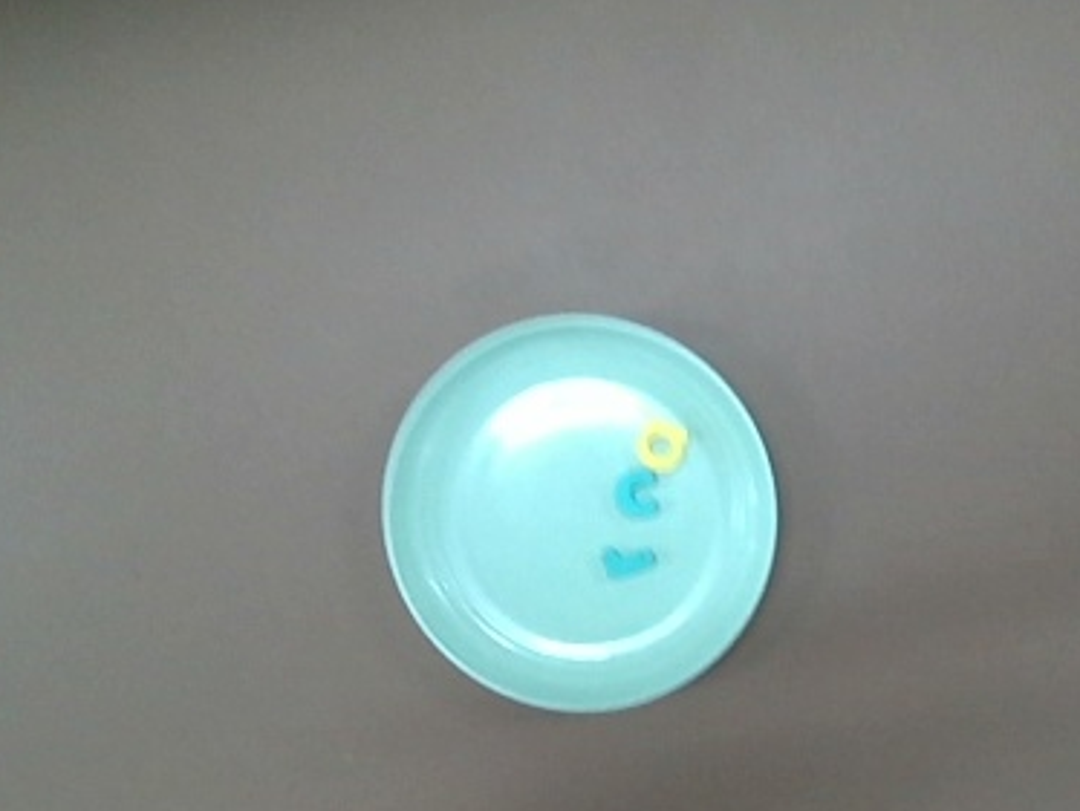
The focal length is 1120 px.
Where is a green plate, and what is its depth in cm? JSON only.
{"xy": [578, 480], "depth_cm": 57.8}
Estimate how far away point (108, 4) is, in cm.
56.8
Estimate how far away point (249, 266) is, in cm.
57.9
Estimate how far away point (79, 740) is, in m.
0.61
